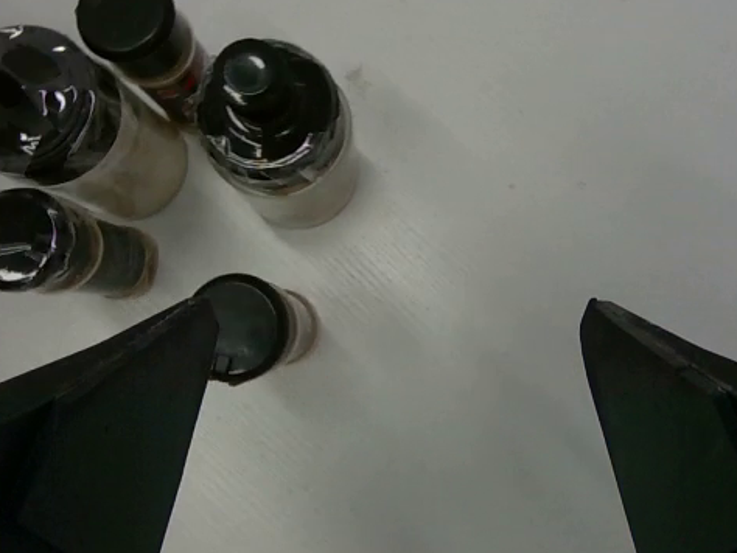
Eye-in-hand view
### The dark cap at pixel (17, 241) vs the bottle at pixel (272, 109), closer to tool tip?
The bottle

